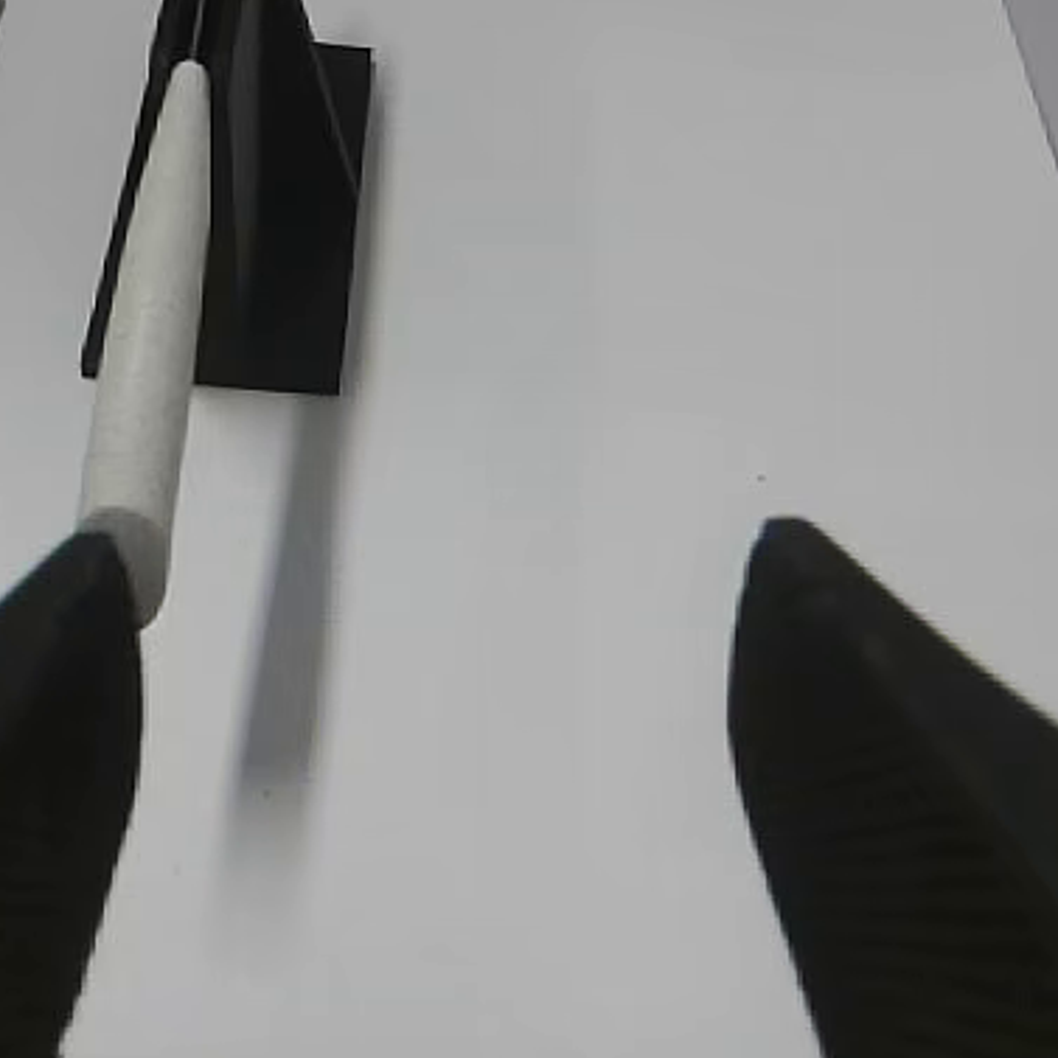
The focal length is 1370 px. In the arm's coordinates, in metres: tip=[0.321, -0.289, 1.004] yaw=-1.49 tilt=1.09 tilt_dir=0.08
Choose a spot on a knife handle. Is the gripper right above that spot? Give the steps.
Knife handle: pixel (152, 335)
Where the gripper would land: below the image
Offset right in the image ≈ -0.056 m
Offset up in the image ≈ 0.118 m
Image right, in the arm's axes = (cos(yaw), sin(yaw)) = (cos(-1.49), sin(-1.49)) = (0.081, -0.997)
Image up, in the arm's axes = (-sin(yaw), cos(yaw)) = (0.997, 0.081)
Move = offset right × image right + offset up × image up = -0.056 × (0.081, -0.997) + 0.118 × (0.997, 0.081) = (0.113, 0.065) m
Goal = tip + move = (0.321, -0.289) + (0.113, 0.065) = (0.434, -0.224) m
Length of the move = √(0.113² + 0.065²) = 0.130 m
Lined up (within 0.02 m)? 0.130 ≥ 0.02, so no
